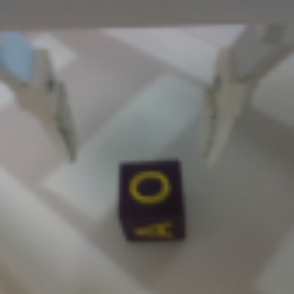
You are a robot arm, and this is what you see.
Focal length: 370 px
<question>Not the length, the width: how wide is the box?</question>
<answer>30 millimetres</answer>
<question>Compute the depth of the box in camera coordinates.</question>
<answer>171 millimetres</answer>
